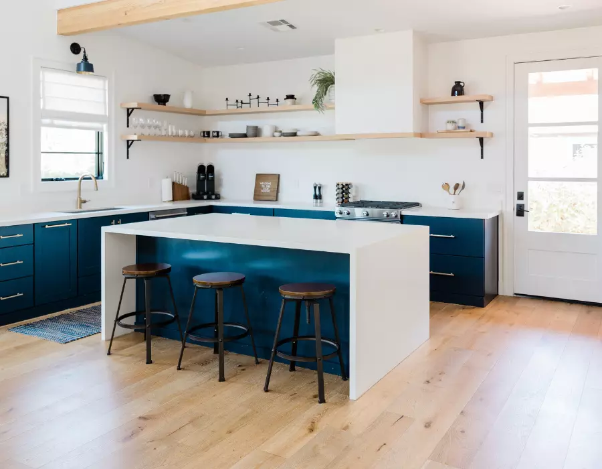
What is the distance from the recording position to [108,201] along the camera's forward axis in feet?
20.1

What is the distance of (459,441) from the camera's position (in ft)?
8.70

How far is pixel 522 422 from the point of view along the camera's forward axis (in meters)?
2.85

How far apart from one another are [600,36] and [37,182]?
5195 mm

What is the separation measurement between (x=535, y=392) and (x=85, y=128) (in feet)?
15.7

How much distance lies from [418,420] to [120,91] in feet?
15.8

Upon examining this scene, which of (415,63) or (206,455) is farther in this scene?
(415,63)

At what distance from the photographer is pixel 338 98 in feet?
19.5

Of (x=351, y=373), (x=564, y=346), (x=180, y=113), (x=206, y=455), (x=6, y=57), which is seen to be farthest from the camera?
(x=180, y=113)

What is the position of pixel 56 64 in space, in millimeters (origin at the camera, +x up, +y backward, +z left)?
(1603, -5516, 2311)

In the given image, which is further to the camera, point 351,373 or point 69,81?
point 69,81

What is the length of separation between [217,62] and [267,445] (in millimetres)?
5442

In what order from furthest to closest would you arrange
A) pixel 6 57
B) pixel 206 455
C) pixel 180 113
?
pixel 180 113, pixel 6 57, pixel 206 455

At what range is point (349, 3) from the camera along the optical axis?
4820 mm

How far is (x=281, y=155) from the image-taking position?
22.6ft

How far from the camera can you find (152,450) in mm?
2549

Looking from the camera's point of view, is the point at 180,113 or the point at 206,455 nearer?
the point at 206,455

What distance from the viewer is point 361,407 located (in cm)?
304

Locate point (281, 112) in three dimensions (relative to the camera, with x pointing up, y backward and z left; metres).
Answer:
(1.42, -6.80, 0.23)

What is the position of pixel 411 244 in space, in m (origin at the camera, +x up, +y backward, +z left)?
(-0.07, -3.82, -0.72)

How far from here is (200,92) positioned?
288 inches

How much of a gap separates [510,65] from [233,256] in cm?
334

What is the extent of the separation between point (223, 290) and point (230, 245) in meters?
0.42
